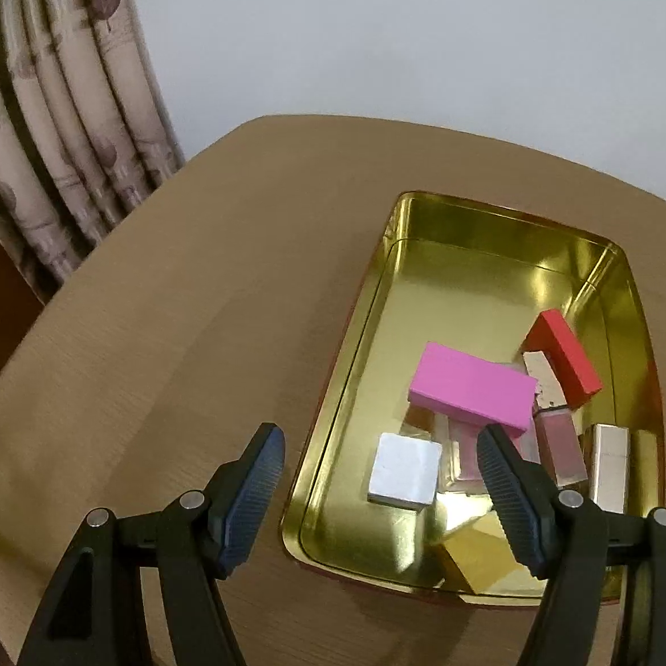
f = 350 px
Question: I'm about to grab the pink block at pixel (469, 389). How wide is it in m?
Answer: Measured across, the pink block at pixel (469, 389) comes to 0.030 m.

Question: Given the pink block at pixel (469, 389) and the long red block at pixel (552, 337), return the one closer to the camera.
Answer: From the camera's viewpoint, the closer of the pink block at pixel (469, 389) and the long red block at pixel (552, 337) is the pink block.

